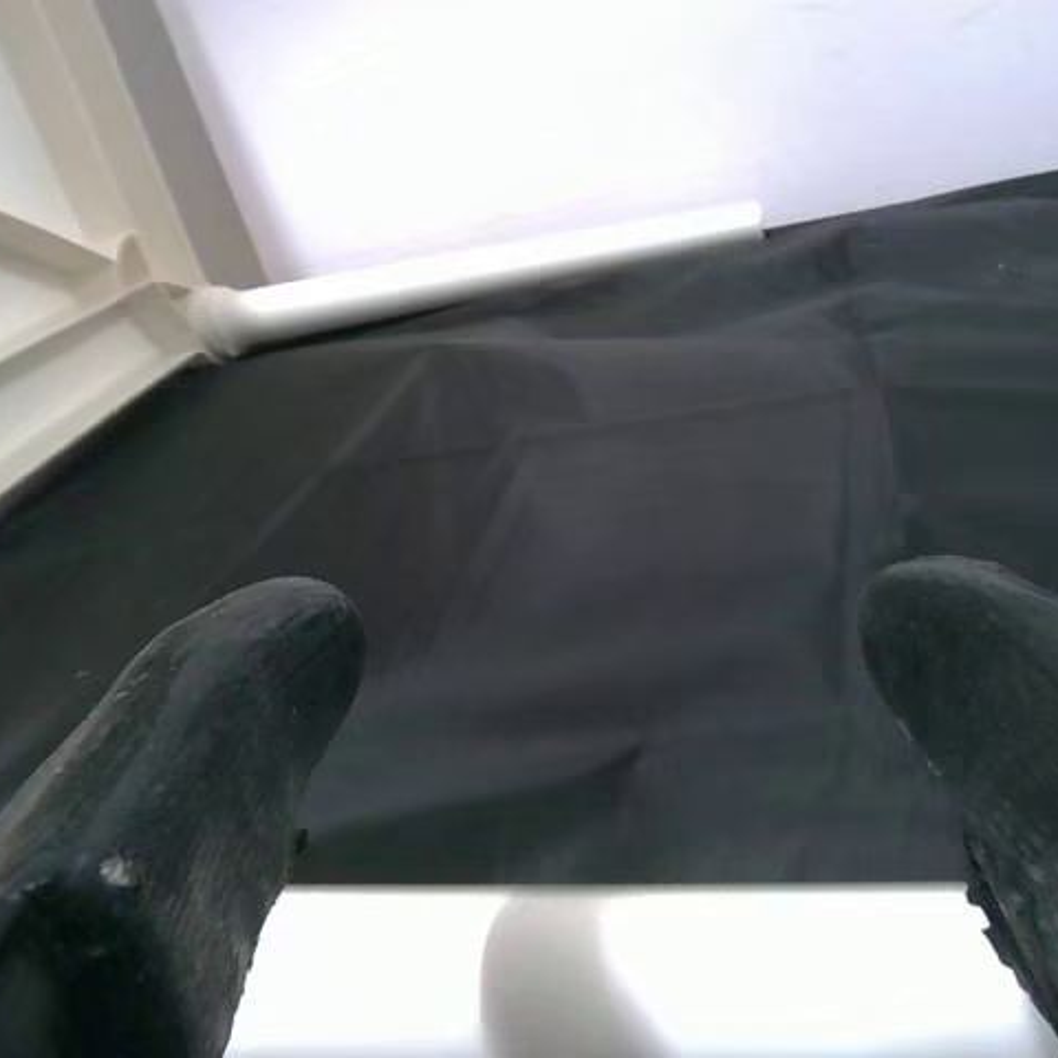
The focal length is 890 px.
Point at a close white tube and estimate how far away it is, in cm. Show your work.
Location: (234, 320)
Opposite edges: (195, 325), (758, 236)
Size in the image = sqrt((758 - 195)**2 + (325 - 236)**2) = 570 px
True size ~ 35.0 cm
Depth = focal length * true size / size in the image = 890 * 35.0 / 570 = 54.6 cm
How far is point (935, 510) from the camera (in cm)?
21.7
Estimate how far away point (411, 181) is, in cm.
58.6
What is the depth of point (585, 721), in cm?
17.7
